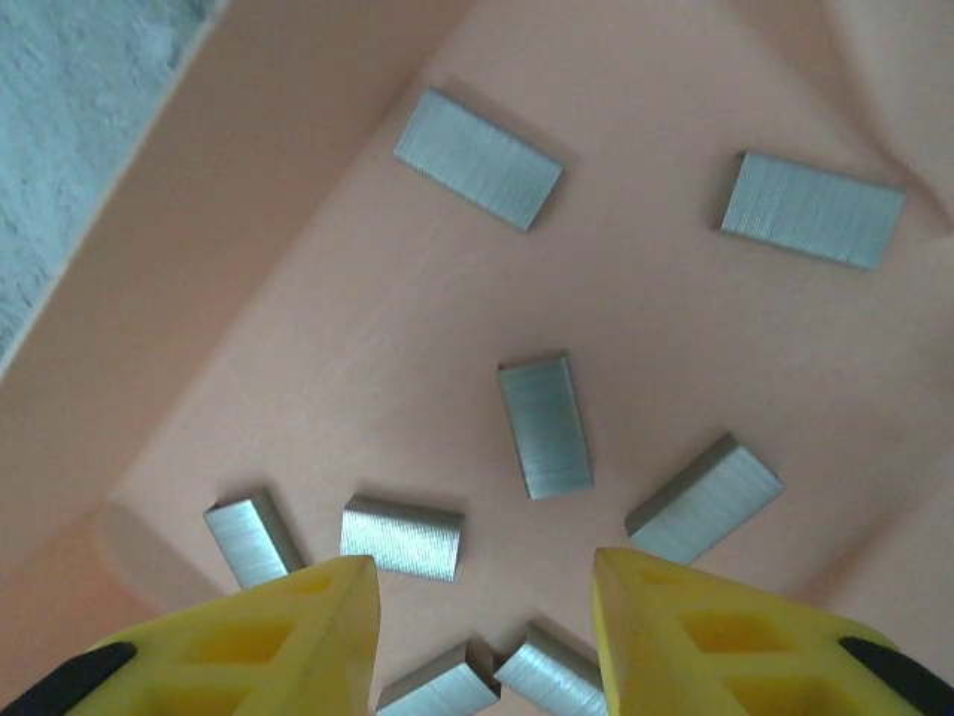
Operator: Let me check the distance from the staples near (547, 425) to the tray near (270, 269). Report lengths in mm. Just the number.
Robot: 59
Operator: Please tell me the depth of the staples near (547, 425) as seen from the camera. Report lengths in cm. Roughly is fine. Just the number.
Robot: 11
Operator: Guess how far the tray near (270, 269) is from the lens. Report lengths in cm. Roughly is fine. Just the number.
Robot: 11
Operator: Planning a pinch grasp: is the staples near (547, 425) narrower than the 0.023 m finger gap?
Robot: Yes
